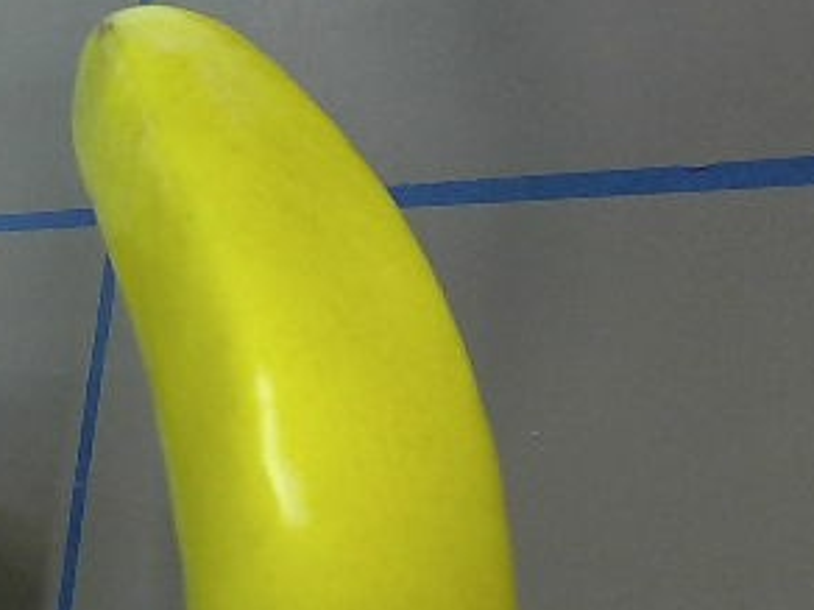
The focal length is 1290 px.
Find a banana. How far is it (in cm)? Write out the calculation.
Location: (321, 413)
Endpoints: (169, 474), (485, 424)
Size in the image = sqrt((485 - 169)^2 + (474 - 424)^2) = 320 px
Physical size ≈ 3.9 cm
Distance = focal length * physical size / size in the image = 1290 * 3.9 / 320 = 15.7 cm
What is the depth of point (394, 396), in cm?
15.0
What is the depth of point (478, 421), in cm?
15.5
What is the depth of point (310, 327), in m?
0.153
